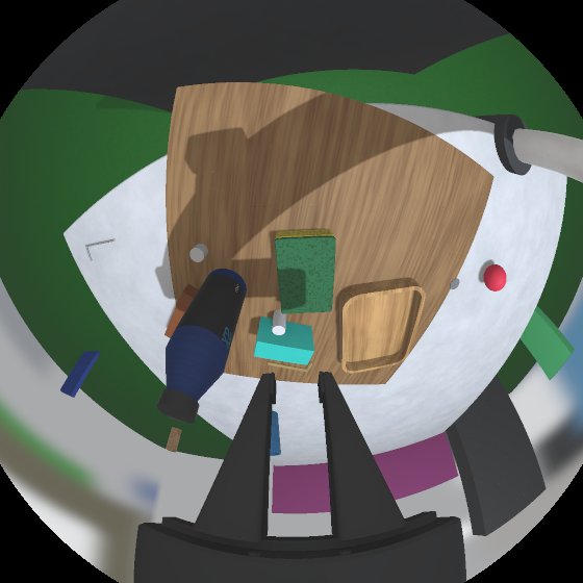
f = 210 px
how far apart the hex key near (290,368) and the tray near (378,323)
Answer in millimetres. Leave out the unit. 160
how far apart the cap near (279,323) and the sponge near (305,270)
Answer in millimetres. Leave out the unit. 78
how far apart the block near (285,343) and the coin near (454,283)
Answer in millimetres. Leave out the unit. 261
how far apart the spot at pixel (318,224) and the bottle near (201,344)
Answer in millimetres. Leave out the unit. 160
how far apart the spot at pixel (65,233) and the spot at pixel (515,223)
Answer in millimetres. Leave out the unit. 745
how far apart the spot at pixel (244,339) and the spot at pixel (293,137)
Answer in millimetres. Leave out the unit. 271
